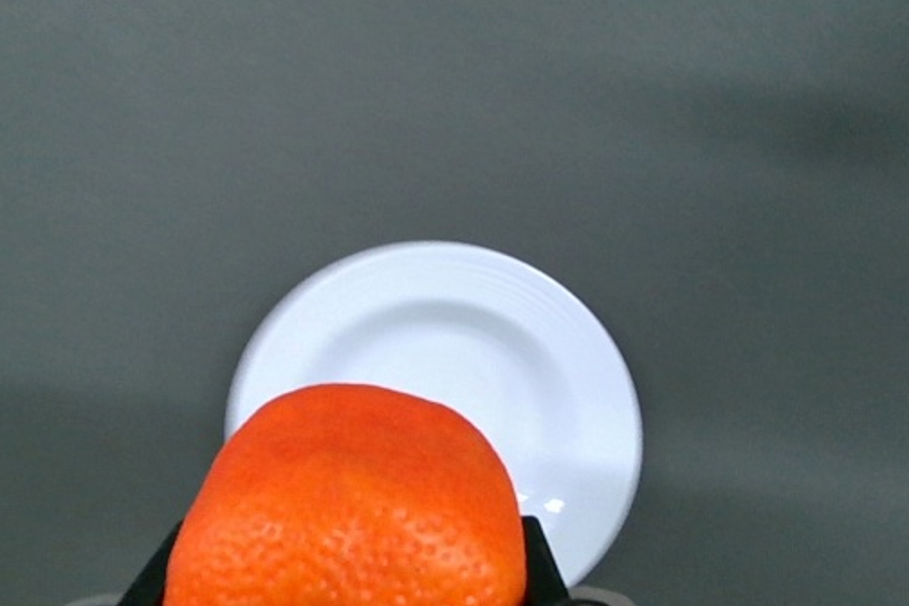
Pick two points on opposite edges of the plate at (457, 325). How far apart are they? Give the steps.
Real span ≈ 21.2 cm
Edge pixels: (276, 307), (639, 463)
Apparent span = √((639 − 276)² + (463 − 307)²) = 395 px
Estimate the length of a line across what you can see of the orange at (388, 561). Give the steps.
Real span ≈ 6.2 cm
Edge pixels: (170, 561), (523, 561)
Apparent span = 523 − 170 = 353 px
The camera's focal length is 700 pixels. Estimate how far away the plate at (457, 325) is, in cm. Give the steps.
Depth = focal length × real span ÷ apparent span = 700 × 21.2 ÷ 395 = 37.6 cm
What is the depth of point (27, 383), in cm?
41.3
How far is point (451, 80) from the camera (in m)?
0.381
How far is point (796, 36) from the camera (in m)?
0.371
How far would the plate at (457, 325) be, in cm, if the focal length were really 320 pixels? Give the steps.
Depth = focal length × real span ÷ apparent span = 320 × 21.2 ÷ 395 = 17.2 cm
